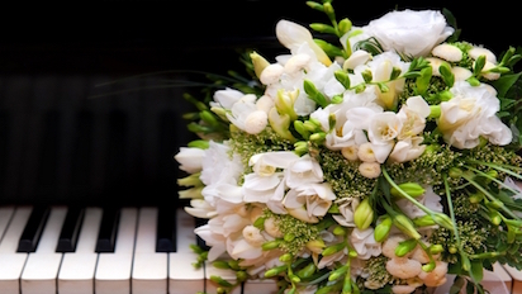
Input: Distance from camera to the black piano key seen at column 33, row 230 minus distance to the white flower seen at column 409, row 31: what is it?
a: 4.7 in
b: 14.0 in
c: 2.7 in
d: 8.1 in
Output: a
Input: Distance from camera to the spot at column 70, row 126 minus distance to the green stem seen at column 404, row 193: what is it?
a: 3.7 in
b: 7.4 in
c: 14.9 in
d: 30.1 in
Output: b
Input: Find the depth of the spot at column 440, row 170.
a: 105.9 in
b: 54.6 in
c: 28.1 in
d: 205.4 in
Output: c
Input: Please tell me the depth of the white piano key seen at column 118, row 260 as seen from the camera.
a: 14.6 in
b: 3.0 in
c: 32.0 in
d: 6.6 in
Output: c
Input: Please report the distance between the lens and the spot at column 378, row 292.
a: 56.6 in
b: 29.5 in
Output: b
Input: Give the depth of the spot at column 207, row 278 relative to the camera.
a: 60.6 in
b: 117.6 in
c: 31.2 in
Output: c
